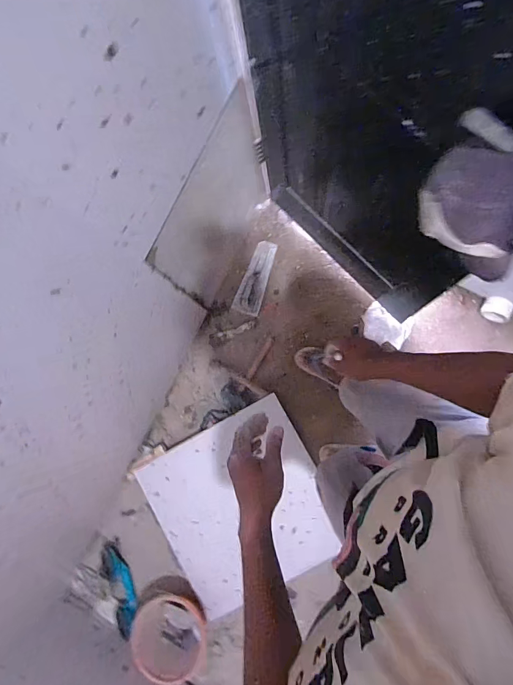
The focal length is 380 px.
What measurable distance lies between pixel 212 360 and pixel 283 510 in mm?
621

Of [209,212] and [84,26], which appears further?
[209,212]

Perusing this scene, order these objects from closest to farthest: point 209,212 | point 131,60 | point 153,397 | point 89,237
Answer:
point 131,60 < point 89,237 < point 209,212 < point 153,397

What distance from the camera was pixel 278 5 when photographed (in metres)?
0.682

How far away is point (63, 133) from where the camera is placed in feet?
1.830

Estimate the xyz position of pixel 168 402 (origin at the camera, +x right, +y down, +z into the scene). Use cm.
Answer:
(-35.3, 24.2, 153.4)

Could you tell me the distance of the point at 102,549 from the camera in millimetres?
1496

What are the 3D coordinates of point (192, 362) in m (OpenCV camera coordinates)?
(-0.258, 0.080, 1.539)

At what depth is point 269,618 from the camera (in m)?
0.469

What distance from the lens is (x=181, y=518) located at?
4.704 ft

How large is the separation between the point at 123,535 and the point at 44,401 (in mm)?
982

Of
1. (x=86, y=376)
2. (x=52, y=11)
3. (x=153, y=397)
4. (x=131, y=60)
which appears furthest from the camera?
(x=153, y=397)

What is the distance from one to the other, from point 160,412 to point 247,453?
106.4 centimetres

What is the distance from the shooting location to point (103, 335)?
0.898 meters

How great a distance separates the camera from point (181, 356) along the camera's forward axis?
58.34 inches

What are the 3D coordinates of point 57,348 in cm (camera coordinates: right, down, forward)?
(-39.6, 1.2, 75.7)

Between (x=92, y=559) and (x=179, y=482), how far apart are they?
0.491 meters

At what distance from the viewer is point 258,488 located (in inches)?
20.08

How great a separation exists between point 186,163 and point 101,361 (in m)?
0.522

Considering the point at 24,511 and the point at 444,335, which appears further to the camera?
the point at 444,335

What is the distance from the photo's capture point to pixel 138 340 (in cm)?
107.5

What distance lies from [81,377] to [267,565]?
621 mm

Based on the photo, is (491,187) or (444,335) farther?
(444,335)
